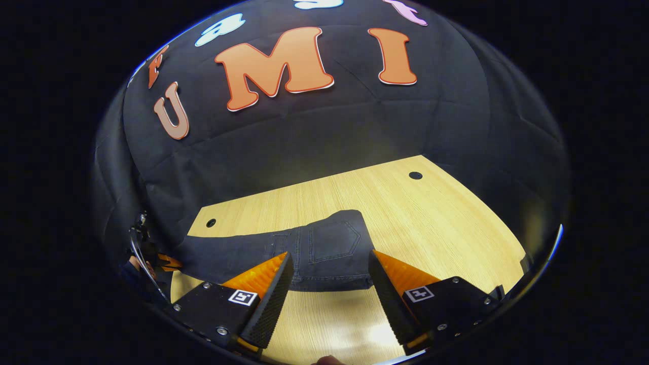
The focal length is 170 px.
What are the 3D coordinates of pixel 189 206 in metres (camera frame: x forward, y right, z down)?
(0.669, -0.751, 0.120)

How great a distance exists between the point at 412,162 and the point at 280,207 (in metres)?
0.611

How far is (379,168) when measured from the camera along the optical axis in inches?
26.74

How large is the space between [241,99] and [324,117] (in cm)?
28.6

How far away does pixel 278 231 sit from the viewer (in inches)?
18.31

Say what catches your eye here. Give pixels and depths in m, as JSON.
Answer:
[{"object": "table", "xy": [430, 222], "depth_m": 0.380}]

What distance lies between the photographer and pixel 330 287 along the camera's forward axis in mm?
294

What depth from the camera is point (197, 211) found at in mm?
708

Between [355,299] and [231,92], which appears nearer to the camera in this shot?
[355,299]

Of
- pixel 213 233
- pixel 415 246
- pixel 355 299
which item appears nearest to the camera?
pixel 355 299

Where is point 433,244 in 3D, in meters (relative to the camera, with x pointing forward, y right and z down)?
(0.321, 0.271, 0.162)

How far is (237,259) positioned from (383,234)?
412mm

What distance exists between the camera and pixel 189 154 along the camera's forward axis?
493 millimetres

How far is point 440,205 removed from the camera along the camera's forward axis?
422mm

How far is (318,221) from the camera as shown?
0.457 metres

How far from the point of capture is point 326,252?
0.360 metres

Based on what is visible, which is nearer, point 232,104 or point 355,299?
point 355,299

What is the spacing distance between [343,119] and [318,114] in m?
0.088
